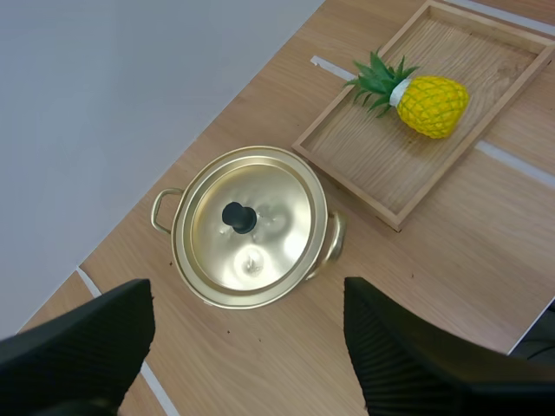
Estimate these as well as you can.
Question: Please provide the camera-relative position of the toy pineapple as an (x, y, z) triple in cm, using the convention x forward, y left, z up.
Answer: (33.4, -14.6, 10.3)

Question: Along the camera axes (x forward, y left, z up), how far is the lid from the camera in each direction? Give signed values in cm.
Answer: (33.0, 3.3, -2.2)

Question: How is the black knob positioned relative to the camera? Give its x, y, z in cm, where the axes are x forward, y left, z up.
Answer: (31.4, 4.2, -0.8)

